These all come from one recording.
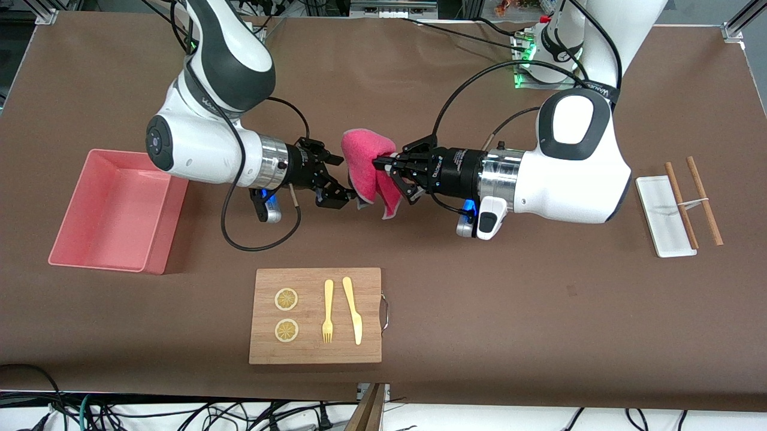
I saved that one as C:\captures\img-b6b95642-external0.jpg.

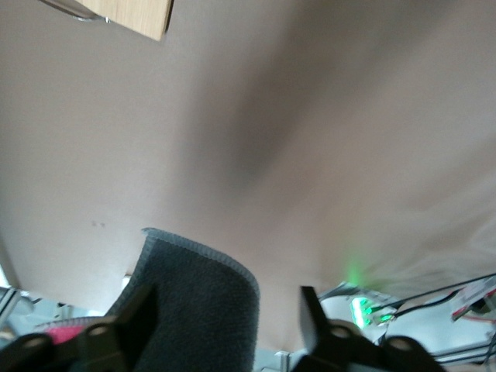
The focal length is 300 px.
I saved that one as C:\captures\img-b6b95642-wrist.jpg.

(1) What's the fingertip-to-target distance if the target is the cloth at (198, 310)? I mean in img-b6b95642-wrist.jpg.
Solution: 2.0 cm.
